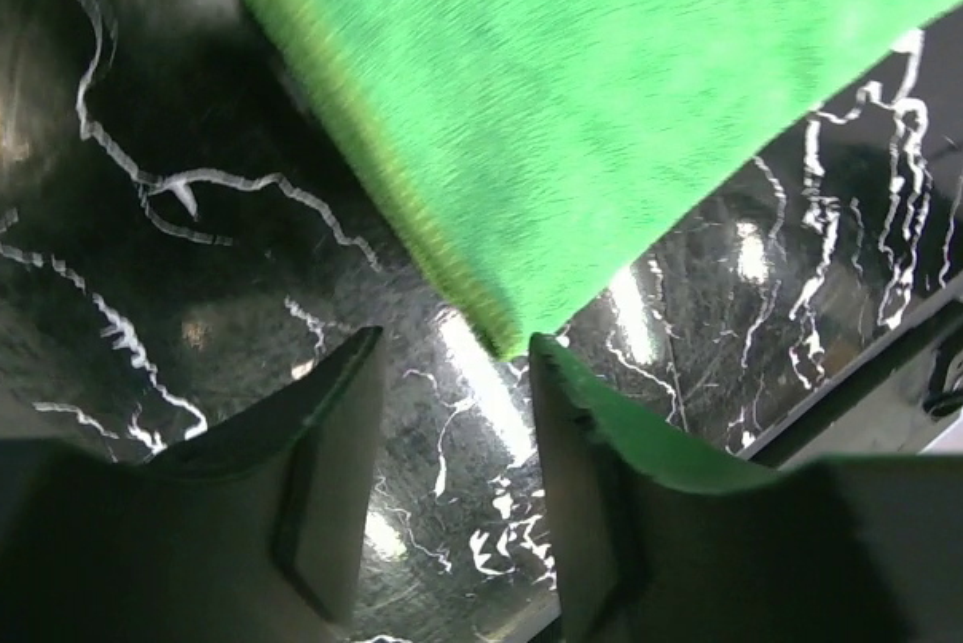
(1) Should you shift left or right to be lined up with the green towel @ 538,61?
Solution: right
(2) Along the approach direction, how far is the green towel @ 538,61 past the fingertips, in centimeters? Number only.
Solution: 4.1
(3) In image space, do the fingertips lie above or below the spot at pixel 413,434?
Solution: above
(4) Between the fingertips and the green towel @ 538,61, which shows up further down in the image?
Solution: the fingertips
